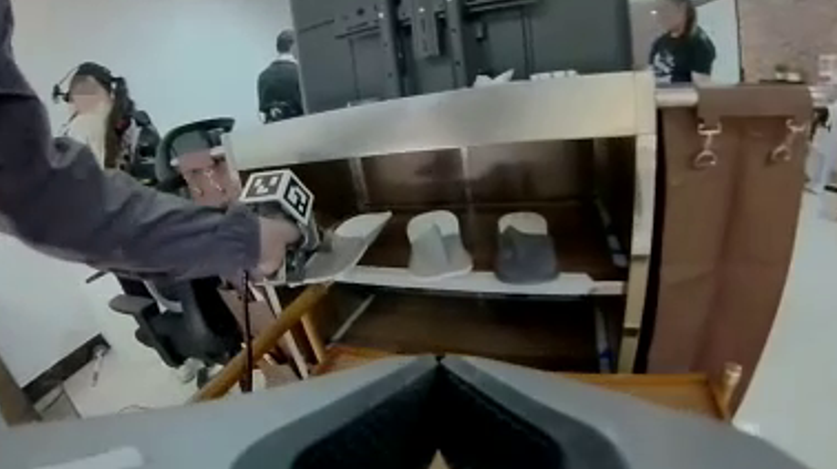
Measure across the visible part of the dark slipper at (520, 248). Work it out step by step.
Actual size: about 9.7 cm
Edge pixels: (497, 248), (554, 248)
Apparent size = 554 - 497 = 57 px
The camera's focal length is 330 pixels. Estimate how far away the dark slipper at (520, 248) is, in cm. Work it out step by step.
Distance from the camera = focal length * actual size / apparent size = 330 * 9.7 / 57 = 56.2 cm
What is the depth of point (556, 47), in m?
0.911
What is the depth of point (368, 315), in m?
1.007
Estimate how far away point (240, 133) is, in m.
0.581
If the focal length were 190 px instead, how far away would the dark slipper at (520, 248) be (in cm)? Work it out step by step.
Distance from the camera = focal length * actual size / apparent size = 190 * 9.7 / 57 = 32.3 cm
